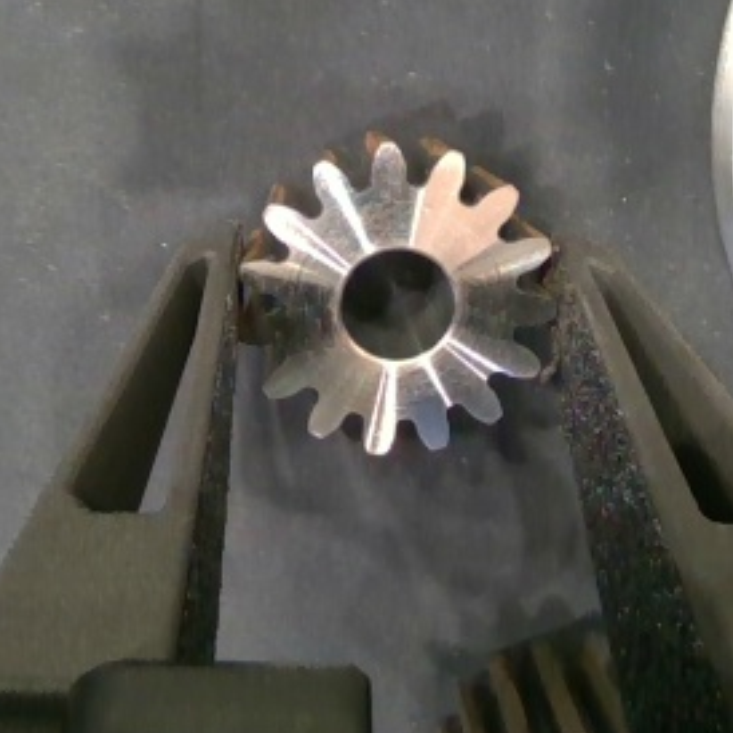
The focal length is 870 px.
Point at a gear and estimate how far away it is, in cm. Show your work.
Pixel: (399, 298)
Edges: (387, 451), (400, 152)
Span in the image = √((400 − 387)² + (451 − 152)²) = 299 px
Real span ≈ 4.3 cm
Depth = focal length × real span ÷ span in the image = 870 × 4.3 ÷ 299 = 12.5 cm
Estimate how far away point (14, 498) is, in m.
0.14
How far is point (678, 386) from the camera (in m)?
0.10
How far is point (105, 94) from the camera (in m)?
0.13
